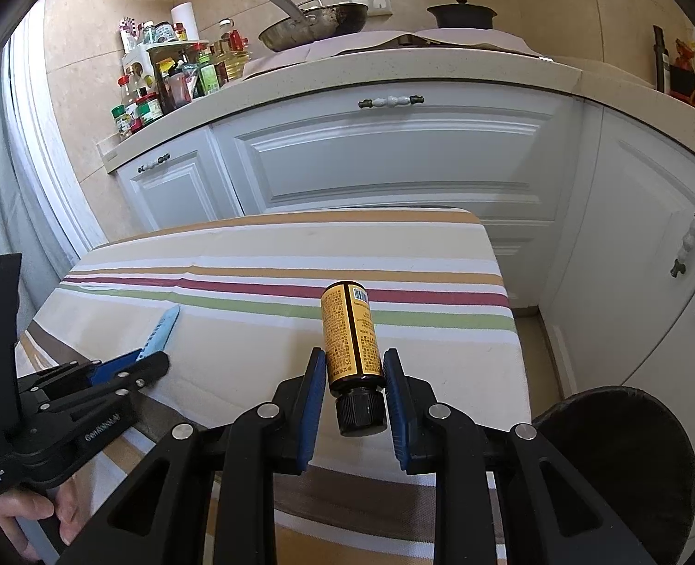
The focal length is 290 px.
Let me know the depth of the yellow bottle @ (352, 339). 11.6 cm.
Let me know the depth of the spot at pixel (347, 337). 11.7 cm.
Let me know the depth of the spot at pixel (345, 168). 56.5 cm.
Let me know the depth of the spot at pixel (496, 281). 18.8 cm.
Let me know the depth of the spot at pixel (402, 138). 50.1 cm.
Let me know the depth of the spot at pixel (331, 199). 62.3 cm.
